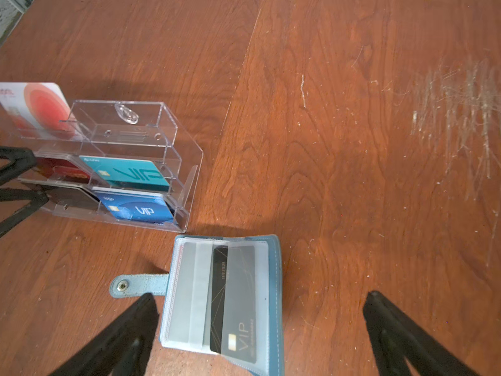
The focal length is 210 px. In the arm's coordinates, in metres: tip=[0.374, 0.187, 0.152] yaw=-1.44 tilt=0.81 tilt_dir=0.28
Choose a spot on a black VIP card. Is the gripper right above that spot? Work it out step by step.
Black VIP card: pixel (232, 303)
Going straight down, the gripper lands at: (273, 285)
Gap right in the image ≈ -0.040 m
Gap up in the image ≈ -0.017 m
Image right, in the arm's axes = (cos(yaw), sin(yaw)) = (cos(-1.44), sin(-1.44)) = (0.130, -0.991)
Image up, in the arm's axes = (-sin(yaw), cos(yaw)) = (0.991, 0.130)
Move = gap right · image right + gap up · image up = -0.040 · (0.130, -0.991) + (-0.017) · (0.991, 0.130) = (-0.022, 0.037) m
Goal = tip + move = (0.374, 0.187) + (-0.022, 0.037) = (0.352, 0.224) m
Length of the move = √((-0.022)² + 0.037²) = 0.043 m
Lined up (within 0.02 m)? 0.043 ≥ 0.02, so no
